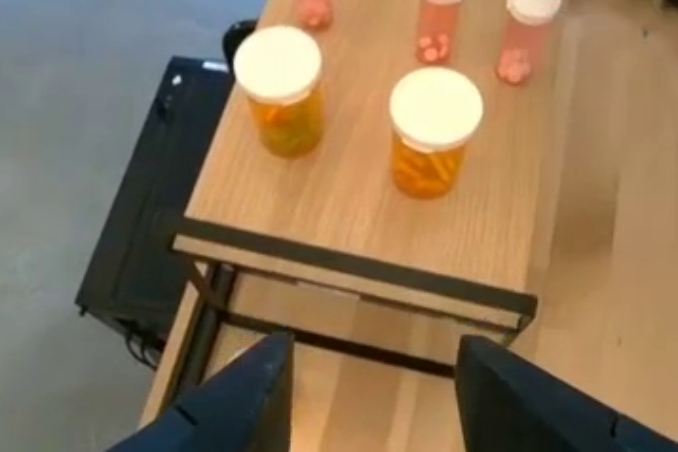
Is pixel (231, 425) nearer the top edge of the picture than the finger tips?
no
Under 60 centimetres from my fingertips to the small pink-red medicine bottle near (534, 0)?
yes
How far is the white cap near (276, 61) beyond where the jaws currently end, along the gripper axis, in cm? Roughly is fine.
approximately 25 centimetres
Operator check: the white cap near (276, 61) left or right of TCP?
left
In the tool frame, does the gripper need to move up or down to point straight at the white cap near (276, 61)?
up
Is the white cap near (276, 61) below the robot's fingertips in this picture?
no
